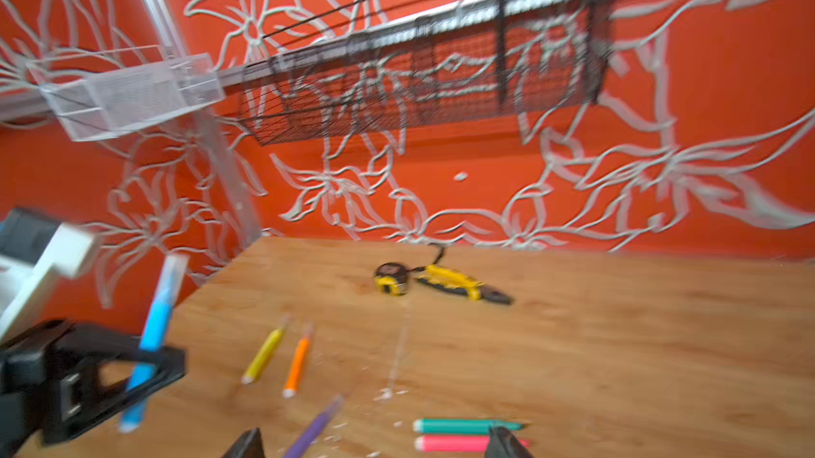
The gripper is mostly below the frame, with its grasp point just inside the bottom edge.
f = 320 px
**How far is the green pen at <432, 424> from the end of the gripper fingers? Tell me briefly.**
The gap is 328 millimetres.

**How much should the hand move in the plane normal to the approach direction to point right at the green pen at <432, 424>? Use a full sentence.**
The gripper should go 72 millimetres to the right and 250 millimetres down.

